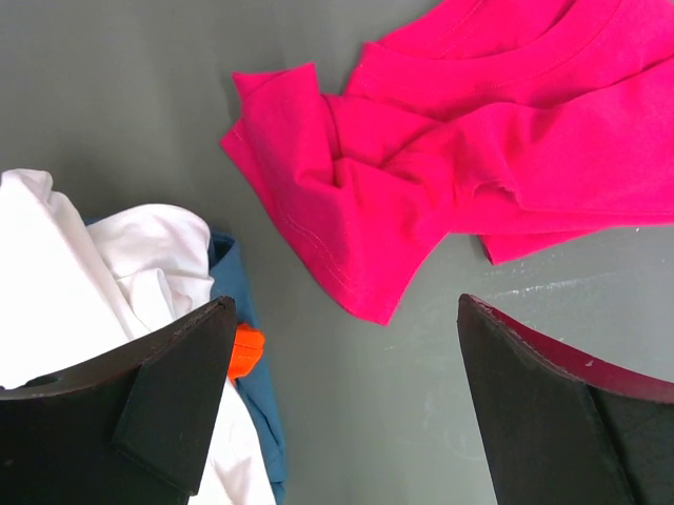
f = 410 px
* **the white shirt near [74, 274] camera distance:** 0.185 m
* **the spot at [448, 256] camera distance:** 0.282 m
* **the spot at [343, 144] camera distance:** 0.246 m
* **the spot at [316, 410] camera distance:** 0.300 m
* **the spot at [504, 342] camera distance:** 0.104 m
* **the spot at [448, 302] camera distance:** 0.287 m
